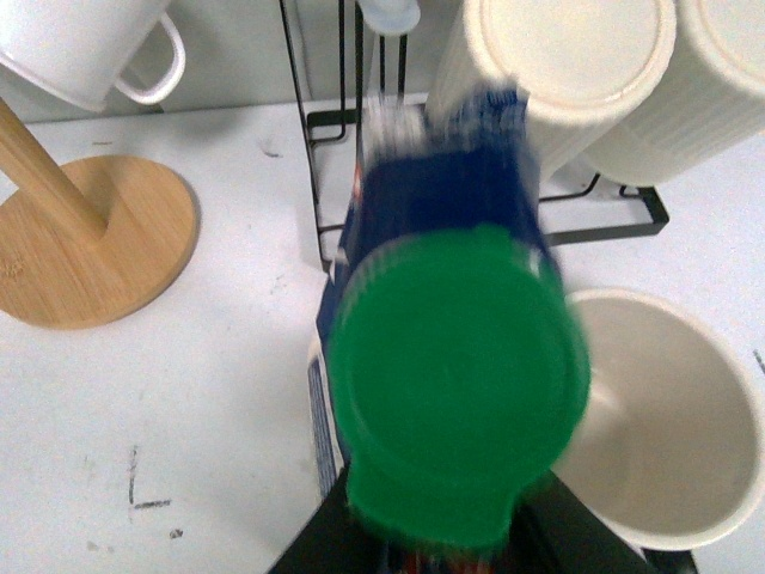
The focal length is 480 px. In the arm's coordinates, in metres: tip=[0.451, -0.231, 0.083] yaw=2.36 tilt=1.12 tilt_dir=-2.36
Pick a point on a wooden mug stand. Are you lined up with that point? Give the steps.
Wooden mug stand: pixel (84, 245)
Going straight down, the gripper lands at: (424, 395)
Gap right in the picture ≈ -0.182 m
Gap up in the picture ≈ 0.142 m
Picture right, in the arm's axes = (cos(yaw), sin(yaw)) = (cos(2.36), sin(2.36)) = (-0.710, 0.704)
Picture up, in the arm's axes = (-sin(yaw), cos(yaw)) = (-0.704, -0.710)
Move = gap right * picture right + gap up * picture up = -0.182 * (-0.710, 0.704) + 0.142 * (-0.704, -0.710) = (0.029, -0.229) m
New position = tip + move = (0.451, -0.231) + (0.029, -0.229) = (0.480, -0.460) m
Distance to move = sqrt(0.029^2 + (-0.229)^2) = 0.231 m
Lined up (within 0.02 m)? 0.231 >= 0.02, so no
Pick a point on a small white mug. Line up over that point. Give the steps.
Small white mug: pixel (84, 48)
Going straight down, the gripper lands at: (424, 395)
Gap right in the picture ≈ -0.132 m
Gap up in the picture ≈ 0.150 m
Picture right, in the arm's axes = (cos(yaw), sin(yaw)) = (cos(2.36), sin(2.36)) = (-0.710, 0.704)
Picture up, in the arm's axes = (-sin(yaw), cos(yaw)) = (-0.704, -0.710)
Move = gap right * picture right + gap up * picture up = -0.132 * (-0.710, 0.704) + 0.150 * (-0.704, -0.710) = (-0.012, -0.199) m
New position = tip + move = (0.451, -0.231) + (-0.012, -0.199) = (0.439, -0.430) m
Distance to move = sqrt((-0.012)^2 + (-0.199)^2) = 0.199 m
Lined up before the move (within 0.02 m)? 0.199 >= 0.02, so no
